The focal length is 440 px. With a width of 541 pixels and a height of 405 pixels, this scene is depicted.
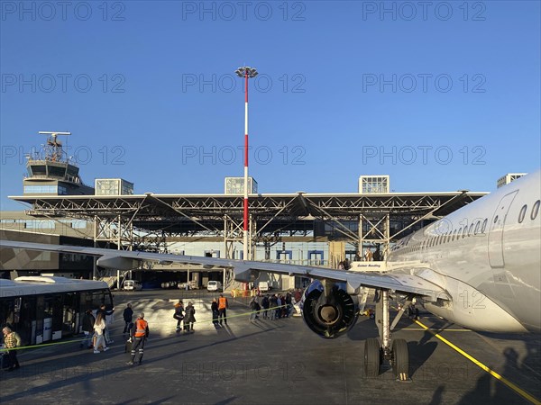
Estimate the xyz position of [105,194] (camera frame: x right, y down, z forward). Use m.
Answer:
(-22.99, -1.06, 61.34)

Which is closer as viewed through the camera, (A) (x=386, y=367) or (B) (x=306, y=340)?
(A) (x=386, y=367)

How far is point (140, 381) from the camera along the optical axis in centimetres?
1294

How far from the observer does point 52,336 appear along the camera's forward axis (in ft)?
62.1

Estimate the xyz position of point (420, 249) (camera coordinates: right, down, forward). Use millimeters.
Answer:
(5632, 1776, 16562)

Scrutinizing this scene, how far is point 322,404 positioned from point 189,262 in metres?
5.03

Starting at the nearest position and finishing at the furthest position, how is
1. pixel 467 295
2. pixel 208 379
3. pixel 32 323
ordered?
1. pixel 467 295
2. pixel 208 379
3. pixel 32 323

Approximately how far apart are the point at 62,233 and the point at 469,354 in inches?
3040

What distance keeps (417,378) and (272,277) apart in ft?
173

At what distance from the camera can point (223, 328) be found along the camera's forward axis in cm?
2402

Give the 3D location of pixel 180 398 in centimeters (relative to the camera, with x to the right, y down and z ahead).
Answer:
(-228, 498, 1121)

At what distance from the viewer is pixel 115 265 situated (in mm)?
11961

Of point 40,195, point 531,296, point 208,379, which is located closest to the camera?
point 531,296

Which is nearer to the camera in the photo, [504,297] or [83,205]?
[504,297]

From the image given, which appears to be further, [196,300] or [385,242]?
[385,242]

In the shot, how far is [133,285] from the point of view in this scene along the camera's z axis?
6306cm

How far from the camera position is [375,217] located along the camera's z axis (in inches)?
2466

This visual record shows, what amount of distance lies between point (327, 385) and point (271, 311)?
1797 cm

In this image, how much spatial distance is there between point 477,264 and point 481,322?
1437 mm

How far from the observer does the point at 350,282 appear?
11742mm

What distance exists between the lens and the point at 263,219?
6519 centimetres

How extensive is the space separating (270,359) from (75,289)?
9.69 m

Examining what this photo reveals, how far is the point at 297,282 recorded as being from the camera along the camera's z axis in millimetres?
71562
